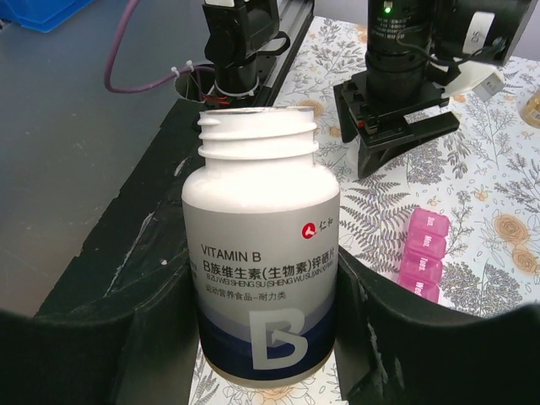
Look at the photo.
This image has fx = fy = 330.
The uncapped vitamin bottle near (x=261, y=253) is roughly 4.6 cm across.
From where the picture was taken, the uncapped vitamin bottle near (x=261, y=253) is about 8.9 cm away.
